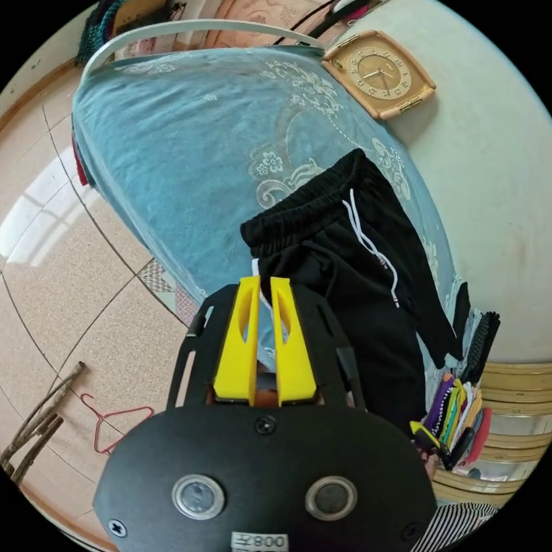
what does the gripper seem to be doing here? handling or folding black pants
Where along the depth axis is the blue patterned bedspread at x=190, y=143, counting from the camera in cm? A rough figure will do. Depth: 23 cm.
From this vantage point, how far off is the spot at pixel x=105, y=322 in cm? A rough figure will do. Somewhere near 58 cm.
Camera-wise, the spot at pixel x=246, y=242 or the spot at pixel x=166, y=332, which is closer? The spot at pixel x=246, y=242, I think.
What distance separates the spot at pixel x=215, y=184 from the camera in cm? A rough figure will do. Estimated at 25 cm.
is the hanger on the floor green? no, it's red
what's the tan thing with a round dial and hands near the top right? it's a clock with a tan, squarish frame.
